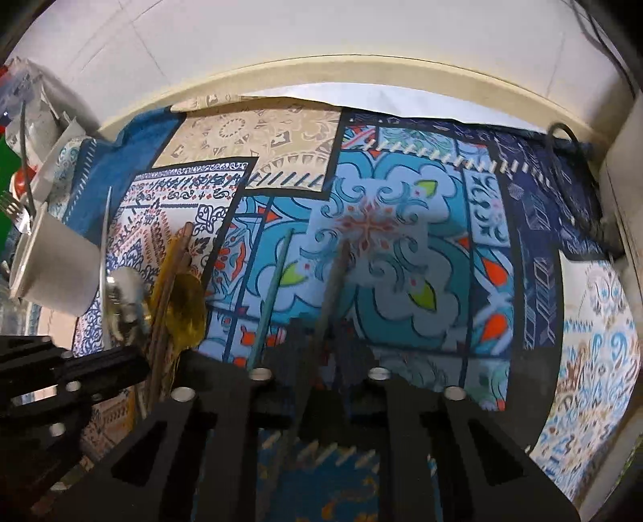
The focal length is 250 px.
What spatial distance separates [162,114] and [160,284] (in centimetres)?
24.5

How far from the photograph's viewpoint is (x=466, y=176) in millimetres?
148

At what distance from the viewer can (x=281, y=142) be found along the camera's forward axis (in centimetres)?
19.1

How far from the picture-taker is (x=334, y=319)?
129mm

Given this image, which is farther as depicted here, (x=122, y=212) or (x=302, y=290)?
(x=122, y=212)

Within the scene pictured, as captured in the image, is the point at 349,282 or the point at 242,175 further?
the point at 242,175

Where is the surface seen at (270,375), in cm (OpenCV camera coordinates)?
(-1.5, 3.7, 7.7)

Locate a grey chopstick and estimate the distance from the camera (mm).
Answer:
(336, 277), 138 mm

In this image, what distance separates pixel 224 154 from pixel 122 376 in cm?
19.4

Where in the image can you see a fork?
(12, 209)

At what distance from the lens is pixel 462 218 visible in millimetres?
137

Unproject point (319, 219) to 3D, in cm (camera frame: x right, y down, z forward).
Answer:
(0.3, -3.0, 15.5)

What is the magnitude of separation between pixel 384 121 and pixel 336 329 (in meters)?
0.176

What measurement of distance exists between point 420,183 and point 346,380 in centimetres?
13.6

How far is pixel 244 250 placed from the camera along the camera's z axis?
0.156 meters

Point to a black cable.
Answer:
(550, 140)

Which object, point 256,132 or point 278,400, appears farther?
point 256,132

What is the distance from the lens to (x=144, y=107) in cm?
24.0

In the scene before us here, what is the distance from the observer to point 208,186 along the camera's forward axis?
187mm

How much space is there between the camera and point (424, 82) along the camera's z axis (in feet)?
0.543
